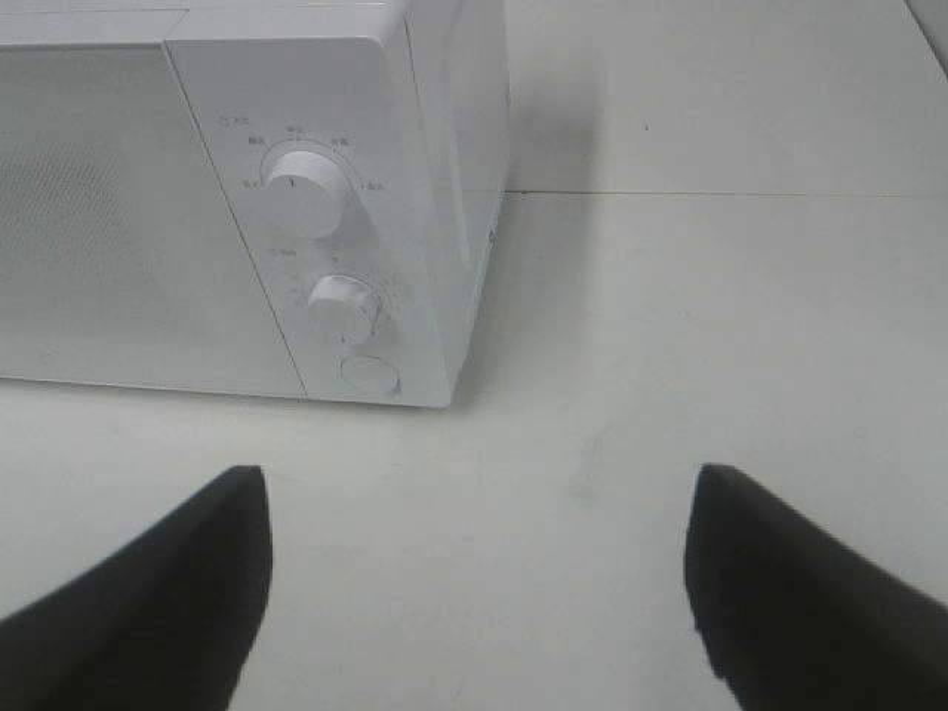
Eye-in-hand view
(1) Q: lateral offset of the round button @ (366,374) from the end effector's fingertips.
Solution: 0.058 m left.
(2) Please estimate how far the round button @ (366,374) lies ahead of the gripper tips along its pointing axis.
Solution: 0.300 m.
